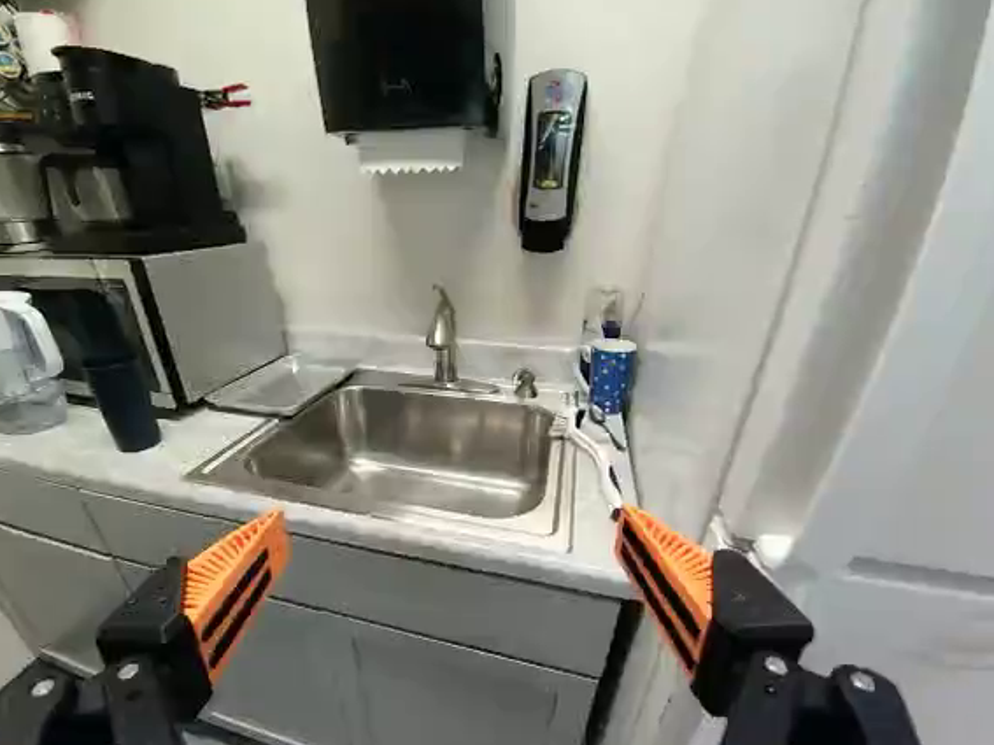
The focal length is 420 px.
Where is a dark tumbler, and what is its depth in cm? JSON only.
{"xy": [120, 388], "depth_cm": 66.3}
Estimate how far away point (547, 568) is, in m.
0.506
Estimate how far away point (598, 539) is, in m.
0.535
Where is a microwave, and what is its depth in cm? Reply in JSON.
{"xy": [197, 316], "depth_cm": 83.4}
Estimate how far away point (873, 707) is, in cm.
9.1
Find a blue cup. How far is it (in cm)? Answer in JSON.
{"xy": [610, 353], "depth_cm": 78.8}
